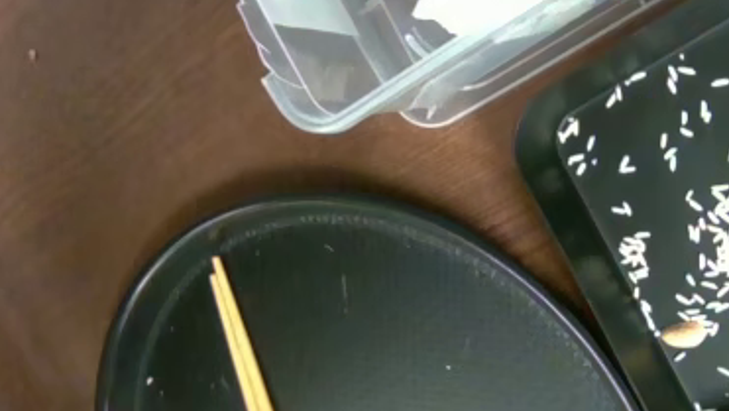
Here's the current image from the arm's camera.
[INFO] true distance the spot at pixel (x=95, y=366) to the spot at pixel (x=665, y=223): 15 inches
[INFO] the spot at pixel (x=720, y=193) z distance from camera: 10 inches
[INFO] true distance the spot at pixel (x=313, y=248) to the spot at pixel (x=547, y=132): 6 inches
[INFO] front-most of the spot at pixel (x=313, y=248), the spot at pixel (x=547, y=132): the spot at pixel (x=547, y=132)
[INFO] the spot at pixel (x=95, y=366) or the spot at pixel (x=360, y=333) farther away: the spot at pixel (x=95, y=366)
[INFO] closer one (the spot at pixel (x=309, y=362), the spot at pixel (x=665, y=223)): the spot at pixel (x=665, y=223)
